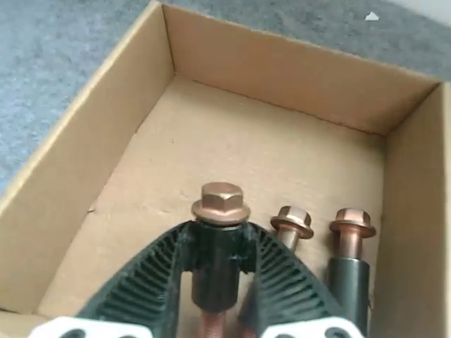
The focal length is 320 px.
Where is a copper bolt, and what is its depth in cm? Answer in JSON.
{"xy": [222, 203], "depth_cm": 10.5}
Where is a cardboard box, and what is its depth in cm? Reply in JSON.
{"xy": [85, 177], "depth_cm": 14.7}
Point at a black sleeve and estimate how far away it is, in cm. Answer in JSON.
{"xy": [215, 270], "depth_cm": 10.9}
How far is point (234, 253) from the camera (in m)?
0.110
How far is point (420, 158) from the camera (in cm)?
14.5
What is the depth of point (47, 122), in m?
0.186
